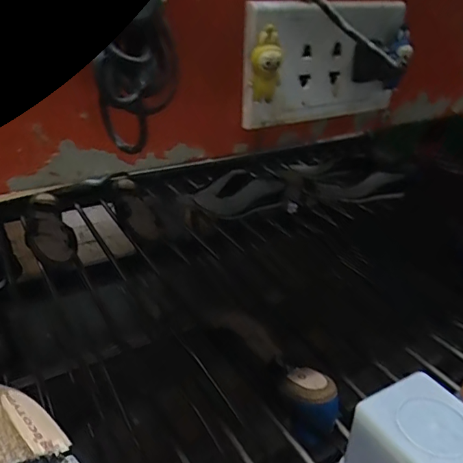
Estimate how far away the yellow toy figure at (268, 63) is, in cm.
25.3
